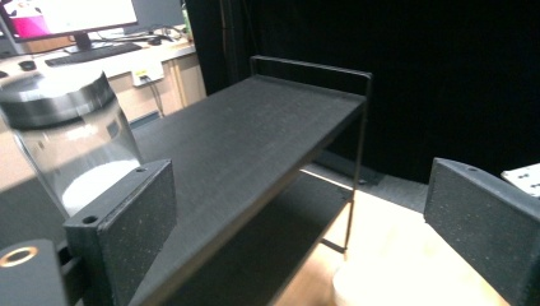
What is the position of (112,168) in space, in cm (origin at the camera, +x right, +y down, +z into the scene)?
(-12.8, 1.3, 22.4)

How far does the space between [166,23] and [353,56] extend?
1.500 metres

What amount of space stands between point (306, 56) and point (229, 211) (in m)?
1.235

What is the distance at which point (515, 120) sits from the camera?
102.0 cm

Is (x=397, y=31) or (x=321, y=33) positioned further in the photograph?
(x=321, y=33)

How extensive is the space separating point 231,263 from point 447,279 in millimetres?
441

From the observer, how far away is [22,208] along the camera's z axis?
0.339 m

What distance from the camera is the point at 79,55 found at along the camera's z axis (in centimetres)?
143.3

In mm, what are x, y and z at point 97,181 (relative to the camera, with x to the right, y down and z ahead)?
(-137, 22, 218)

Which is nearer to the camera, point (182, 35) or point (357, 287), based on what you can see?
point (357, 287)

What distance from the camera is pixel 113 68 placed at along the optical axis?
4.549 feet

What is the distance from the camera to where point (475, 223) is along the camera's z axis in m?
0.078

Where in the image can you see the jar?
(69, 142)

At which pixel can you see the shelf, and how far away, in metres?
(255, 134), 0.434 metres

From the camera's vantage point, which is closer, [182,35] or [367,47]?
[367,47]

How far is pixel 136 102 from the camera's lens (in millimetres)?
1588

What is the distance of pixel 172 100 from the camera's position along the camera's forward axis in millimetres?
1764

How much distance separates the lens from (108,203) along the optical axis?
0.068m

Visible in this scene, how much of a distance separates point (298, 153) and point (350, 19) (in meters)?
1.059
